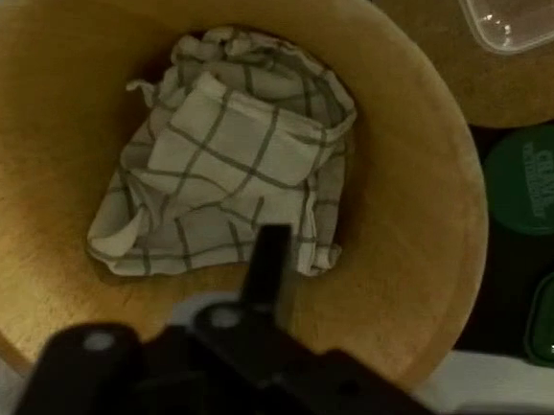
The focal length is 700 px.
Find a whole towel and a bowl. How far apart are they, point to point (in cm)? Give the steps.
Whole towel: pixel (237, 153), depth ~ 45.9 cm
Bowl: pixel (15, 144), depth ~ 42.1 cm
Offset in the image plane ~ 12.6 cm
Depth offset = 45.9 - 42.1 = 3.8 cm
Distance = sqrt(offset in the image plane**2 + depth offset**2) = sqrt(12.6**2 + 3.8**2) = 13.2 cm
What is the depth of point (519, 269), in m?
0.547
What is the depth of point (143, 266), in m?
0.484
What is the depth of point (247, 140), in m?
0.457
